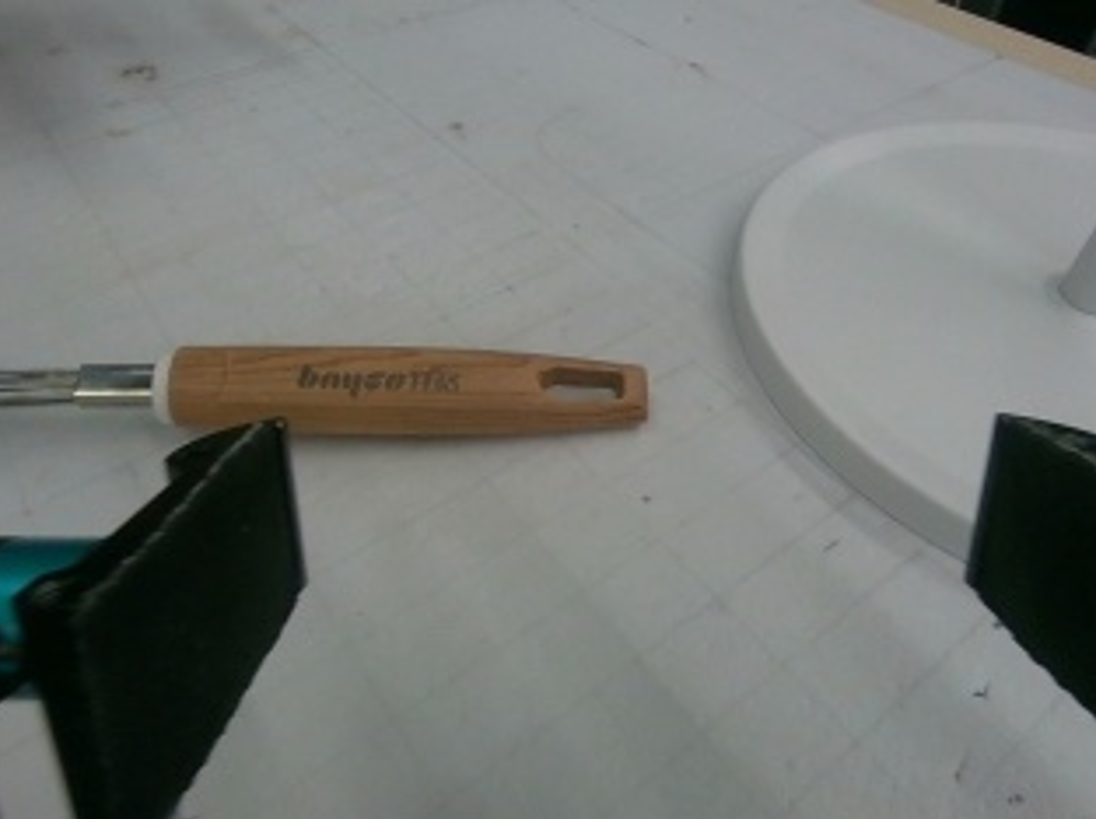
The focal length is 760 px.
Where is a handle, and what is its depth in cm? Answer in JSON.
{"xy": [414, 393], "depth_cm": 18.7}
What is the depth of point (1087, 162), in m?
0.266
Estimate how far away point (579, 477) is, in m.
0.190
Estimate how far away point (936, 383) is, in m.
0.193
